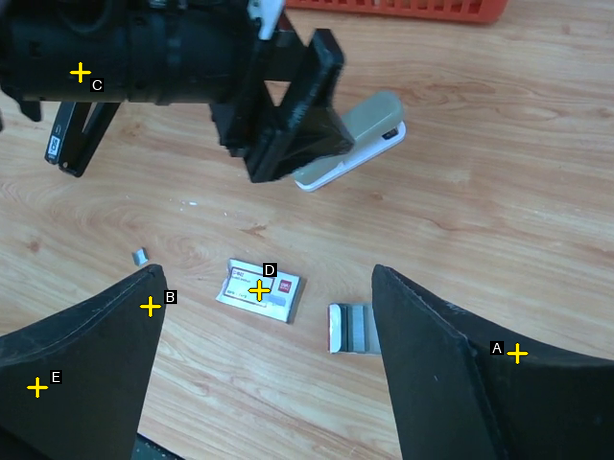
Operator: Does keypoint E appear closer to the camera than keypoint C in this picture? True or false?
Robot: True
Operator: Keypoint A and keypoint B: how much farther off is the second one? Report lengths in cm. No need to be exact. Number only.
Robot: 5
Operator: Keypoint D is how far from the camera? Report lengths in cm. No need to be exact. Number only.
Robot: 35
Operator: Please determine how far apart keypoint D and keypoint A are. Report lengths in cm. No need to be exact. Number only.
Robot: 29
